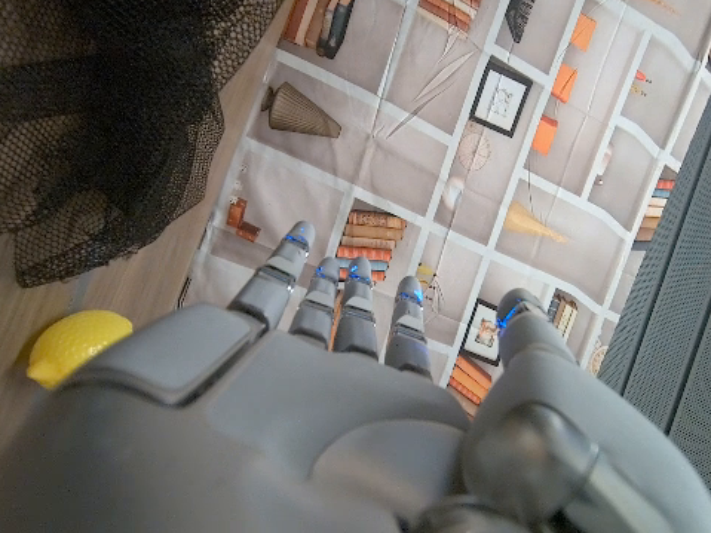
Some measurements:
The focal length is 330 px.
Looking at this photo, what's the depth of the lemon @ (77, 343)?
Approx. 280mm

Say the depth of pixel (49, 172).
Approx. 235mm

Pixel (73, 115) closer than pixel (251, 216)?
Yep

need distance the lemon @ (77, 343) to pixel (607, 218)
Approx. 867mm

